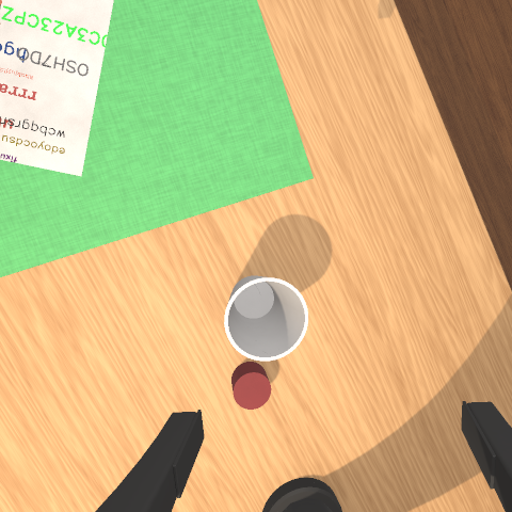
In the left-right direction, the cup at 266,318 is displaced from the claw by 5.9 cm to the left.
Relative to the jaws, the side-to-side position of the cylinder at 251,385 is 7.2 cm to the left.
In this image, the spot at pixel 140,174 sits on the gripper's left.
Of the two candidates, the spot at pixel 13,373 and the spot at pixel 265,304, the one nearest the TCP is the spot at pixel 265,304.
